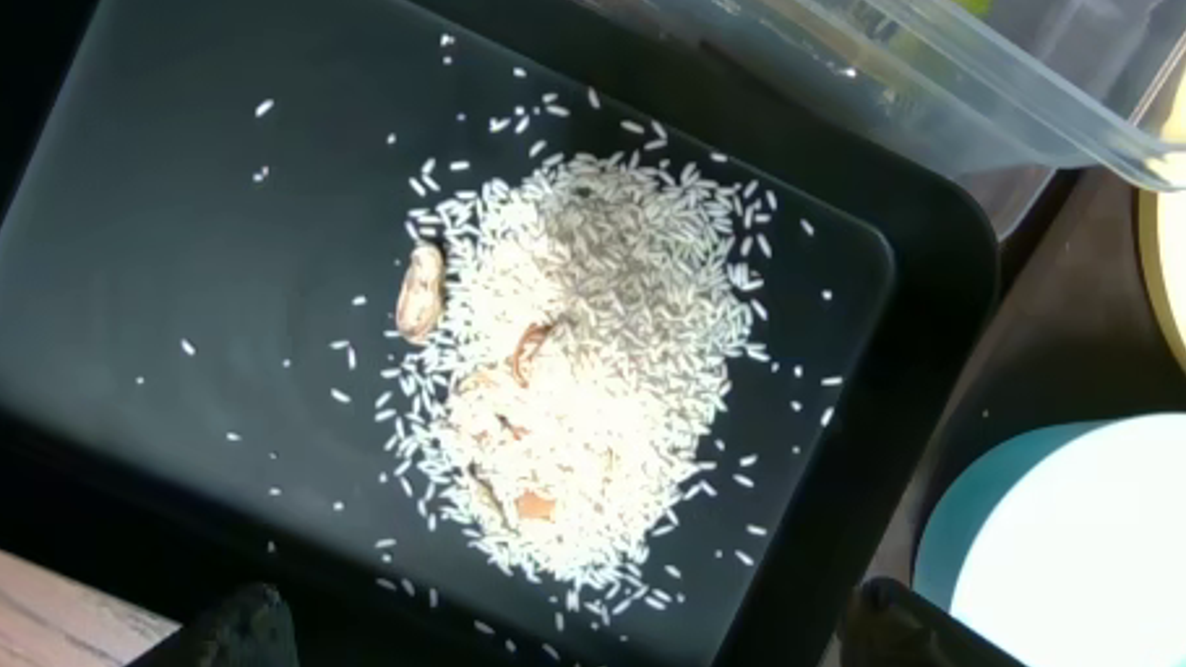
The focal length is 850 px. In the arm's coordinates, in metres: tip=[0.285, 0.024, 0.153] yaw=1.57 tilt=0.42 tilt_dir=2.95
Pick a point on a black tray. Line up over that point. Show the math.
Black tray: at (1, 428)
Where the gripper would land: (512, 421)
Offset right in the image ~ -0.150 m
Offset up in the image ~ -0.004 m
Image right, in the arm's axes = (cos(yaw), sin(yaw)) = (cos(1.57), sin(1.57)) = (0.001, 1.000)
Image up, in the arm's axes = (-sin(yaw), cos(yaw)) = (-1.000, 0.001)
Move = offset right * image right + offset up * image up = -0.150 * (0.001, 1.000) + (-0.004) * (-1.000, 0.001) = (0.004, -0.150) m
Goal = tip + move = (0.285, 0.024) + (0.004, -0.150) = (0.289, -0.126) m
Distance to move = sqrt(0.004**2 + (-0.150)**2) = 0.150 m
Lined up already (within 0.02 m)? 0.150 >= 0.02, so no
